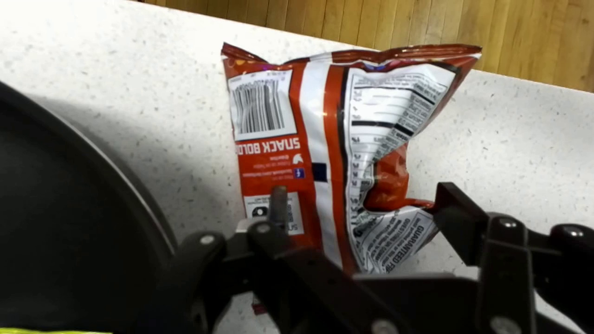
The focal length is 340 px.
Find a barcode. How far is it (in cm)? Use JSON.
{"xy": [256, 99], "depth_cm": 17.2}
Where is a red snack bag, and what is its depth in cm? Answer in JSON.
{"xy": [331, 109], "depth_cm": 15.3}
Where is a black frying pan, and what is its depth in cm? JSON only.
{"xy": [87, 241], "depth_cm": 19.0}
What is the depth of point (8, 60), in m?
0.18
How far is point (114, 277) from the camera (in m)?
0.19
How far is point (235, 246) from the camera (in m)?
0.12
